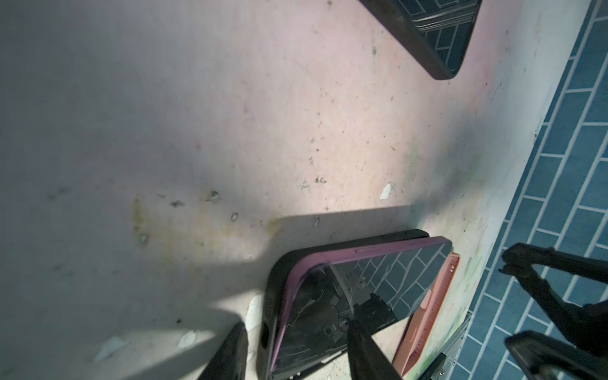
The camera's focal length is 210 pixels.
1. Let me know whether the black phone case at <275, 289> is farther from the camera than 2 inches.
Yes
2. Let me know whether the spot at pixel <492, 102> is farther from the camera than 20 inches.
No
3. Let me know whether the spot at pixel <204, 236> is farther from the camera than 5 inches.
No
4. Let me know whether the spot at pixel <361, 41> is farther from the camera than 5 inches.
No
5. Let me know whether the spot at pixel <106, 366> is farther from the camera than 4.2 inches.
No
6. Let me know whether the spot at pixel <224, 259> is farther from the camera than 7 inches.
No
